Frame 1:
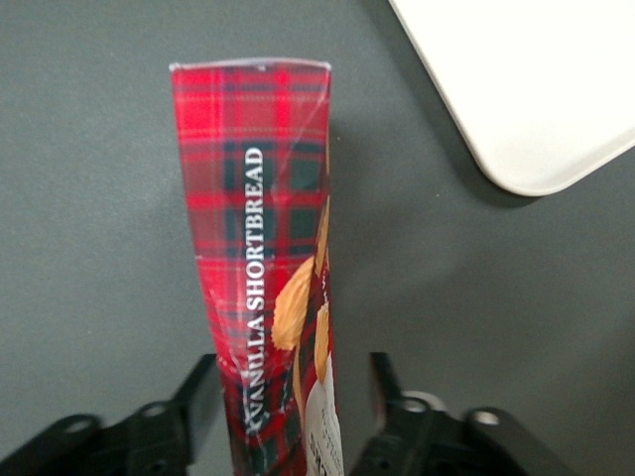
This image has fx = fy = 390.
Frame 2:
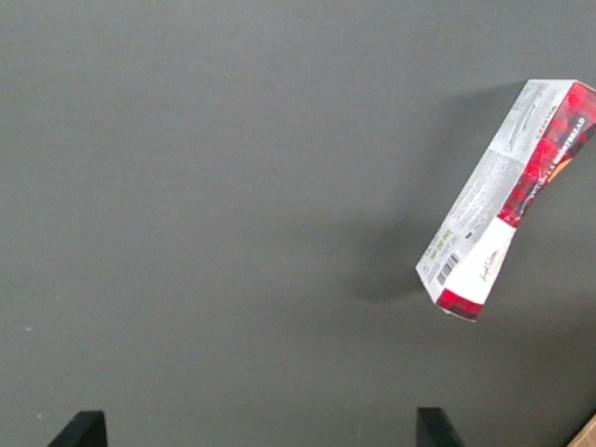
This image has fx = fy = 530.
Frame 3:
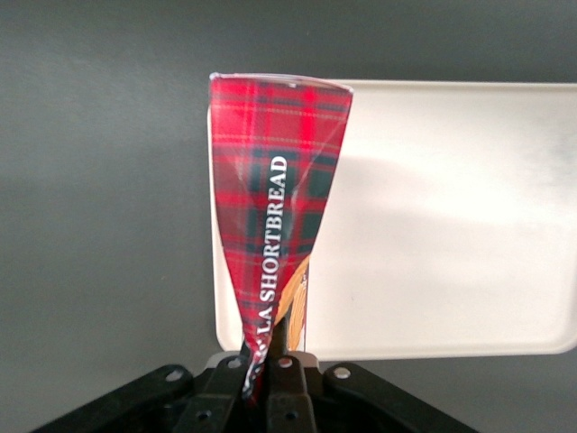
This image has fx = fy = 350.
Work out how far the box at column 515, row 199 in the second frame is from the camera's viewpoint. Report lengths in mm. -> 426 millimetres
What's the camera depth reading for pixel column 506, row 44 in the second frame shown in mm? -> 497 millimetres
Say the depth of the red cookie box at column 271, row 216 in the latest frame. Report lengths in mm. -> 105 millimetres
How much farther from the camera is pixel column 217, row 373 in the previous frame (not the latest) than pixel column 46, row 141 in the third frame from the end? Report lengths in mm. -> 402 millimetres
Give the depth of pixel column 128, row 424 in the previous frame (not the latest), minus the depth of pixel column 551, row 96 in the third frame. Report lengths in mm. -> 288 millimetres
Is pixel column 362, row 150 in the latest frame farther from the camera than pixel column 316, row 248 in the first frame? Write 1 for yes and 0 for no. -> 1
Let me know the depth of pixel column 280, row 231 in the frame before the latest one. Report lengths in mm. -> 546 millimetres
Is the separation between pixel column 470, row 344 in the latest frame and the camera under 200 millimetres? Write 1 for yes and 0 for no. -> 0
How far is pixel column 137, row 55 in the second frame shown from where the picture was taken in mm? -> 505 millimetres
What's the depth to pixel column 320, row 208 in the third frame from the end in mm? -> 103 millimetres
